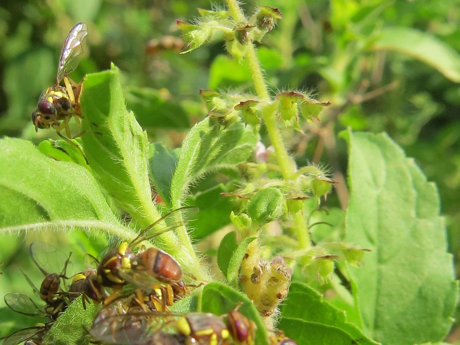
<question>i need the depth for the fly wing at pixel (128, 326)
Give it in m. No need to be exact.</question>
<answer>0.07 m.</answer>
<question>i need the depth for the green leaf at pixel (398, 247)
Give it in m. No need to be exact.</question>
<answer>0.08 m.</answer>
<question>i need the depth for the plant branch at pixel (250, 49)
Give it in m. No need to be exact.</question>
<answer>0.07 m.</answer>
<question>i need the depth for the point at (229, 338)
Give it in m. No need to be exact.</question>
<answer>0.06 m.</answer>
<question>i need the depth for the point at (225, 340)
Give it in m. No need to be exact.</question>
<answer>0.06 m.</answer>
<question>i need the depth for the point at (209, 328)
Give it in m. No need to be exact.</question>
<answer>0.06 m.</answer>
